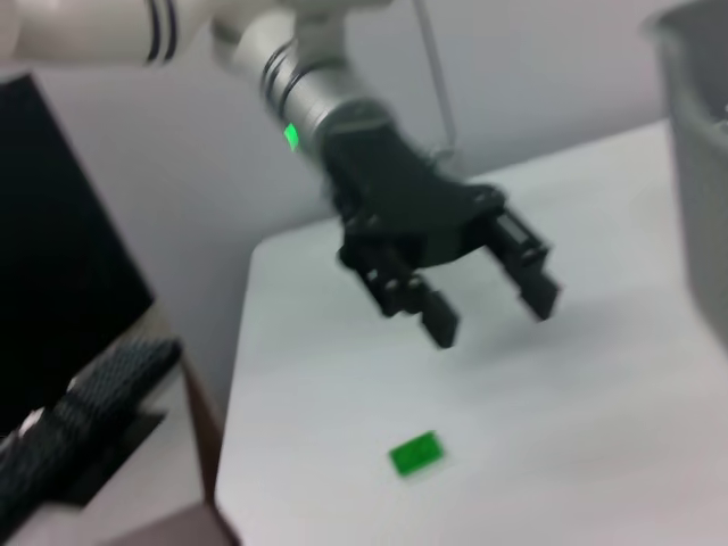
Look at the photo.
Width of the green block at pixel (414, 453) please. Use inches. 0.7in
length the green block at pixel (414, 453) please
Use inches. 1.3in
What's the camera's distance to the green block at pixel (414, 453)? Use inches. 16.2in
